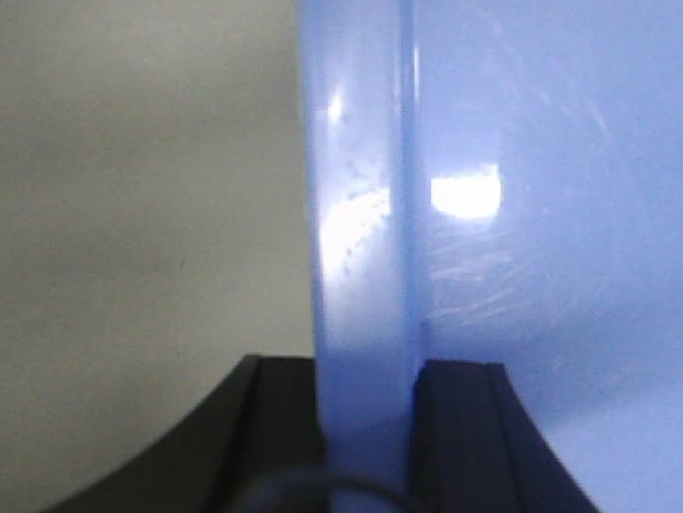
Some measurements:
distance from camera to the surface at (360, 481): 9.9 centimetres
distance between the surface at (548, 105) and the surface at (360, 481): 7.4 centimetres
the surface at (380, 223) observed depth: 9.7 centimetres
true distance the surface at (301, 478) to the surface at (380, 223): 3.3 centimetres
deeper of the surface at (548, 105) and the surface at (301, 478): The surface at (548, 105)
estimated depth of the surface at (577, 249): 13.9 centimetres
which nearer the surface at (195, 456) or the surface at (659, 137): The surface at (195, 456)
